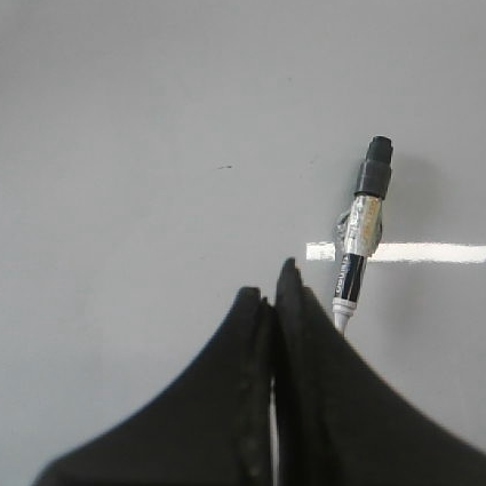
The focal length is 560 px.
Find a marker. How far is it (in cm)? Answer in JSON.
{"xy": [374, 175], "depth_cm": 35.2}
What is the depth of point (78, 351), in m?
0.35
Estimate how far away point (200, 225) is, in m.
0.37
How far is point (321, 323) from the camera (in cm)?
10.3
